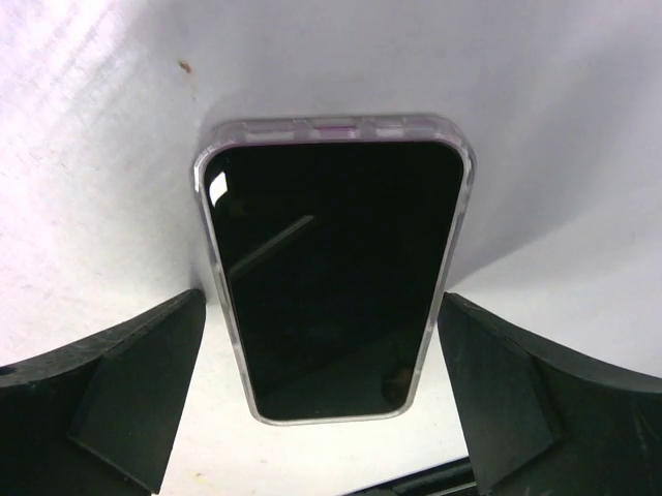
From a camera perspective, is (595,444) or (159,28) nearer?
(595,444)

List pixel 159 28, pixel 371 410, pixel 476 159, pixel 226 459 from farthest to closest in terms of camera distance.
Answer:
pixel 226 459 → pixel 371 410 → pixel 476 159 → pixel 159 28

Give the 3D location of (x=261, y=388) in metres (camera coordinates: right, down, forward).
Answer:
(-0.028, 0.060, 0.171)

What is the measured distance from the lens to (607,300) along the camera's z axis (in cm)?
16.7

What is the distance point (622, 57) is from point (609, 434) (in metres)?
0.090

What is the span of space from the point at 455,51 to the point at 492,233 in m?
0.063

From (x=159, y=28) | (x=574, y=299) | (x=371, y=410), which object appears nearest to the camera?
(x=159, y=28)

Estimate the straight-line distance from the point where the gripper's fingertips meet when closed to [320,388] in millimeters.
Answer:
48

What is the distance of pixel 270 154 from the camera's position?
0.339 ft

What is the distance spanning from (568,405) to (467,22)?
8.2 cm

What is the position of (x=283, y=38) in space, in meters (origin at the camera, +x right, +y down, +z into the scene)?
(-0.010, -0.047, 0.090)

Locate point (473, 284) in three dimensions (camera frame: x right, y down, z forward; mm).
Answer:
(54, 14, 153)

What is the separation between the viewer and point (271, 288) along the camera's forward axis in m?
0.133

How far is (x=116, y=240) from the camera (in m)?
0.126

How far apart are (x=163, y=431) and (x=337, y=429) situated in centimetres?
13.9

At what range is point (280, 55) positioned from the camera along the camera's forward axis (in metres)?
0.093

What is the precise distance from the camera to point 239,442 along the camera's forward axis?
23.2 cm

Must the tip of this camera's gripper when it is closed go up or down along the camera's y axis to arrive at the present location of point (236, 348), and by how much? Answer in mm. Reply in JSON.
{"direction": "down", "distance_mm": 20}

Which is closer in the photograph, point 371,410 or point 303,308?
point 303,308

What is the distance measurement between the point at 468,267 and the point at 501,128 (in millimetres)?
54

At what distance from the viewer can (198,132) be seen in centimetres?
10.4

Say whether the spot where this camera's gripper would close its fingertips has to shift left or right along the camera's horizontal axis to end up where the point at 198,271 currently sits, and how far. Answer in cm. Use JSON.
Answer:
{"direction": "left", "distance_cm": 4.1}

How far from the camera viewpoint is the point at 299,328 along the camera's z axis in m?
0.147

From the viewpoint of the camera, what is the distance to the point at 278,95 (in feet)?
0.325

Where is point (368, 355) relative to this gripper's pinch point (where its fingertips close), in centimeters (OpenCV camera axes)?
(1.9, 2.5, 1.2)

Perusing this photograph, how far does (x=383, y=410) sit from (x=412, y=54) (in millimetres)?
155

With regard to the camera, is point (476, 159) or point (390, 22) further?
point (476, 159)
